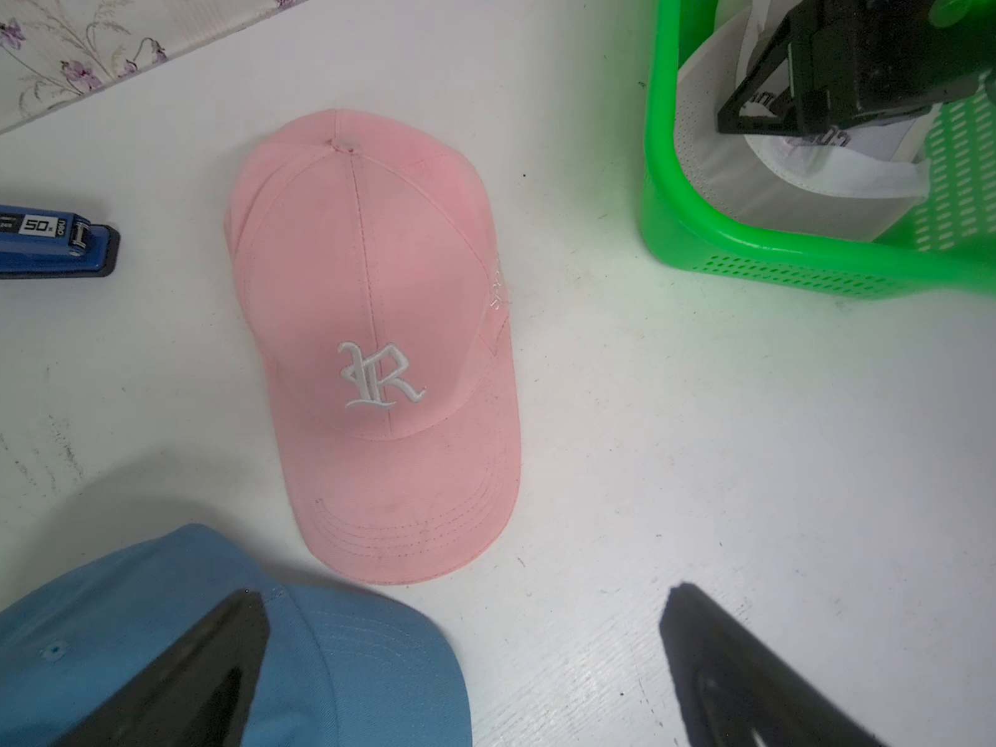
Operator: Is 'go right' good advice for getting the gripper to the blue cap @ (360,675), judging by the camera view?
Robot: no
Operator: From the camera's view, to which side is the gripper displaced from the blue stapler, left or right?
Robot: right
Operator: Which direction should the blue stapler be nudged, right or left, to bring it sideways toward the brim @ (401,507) in the picture?
Robot: right
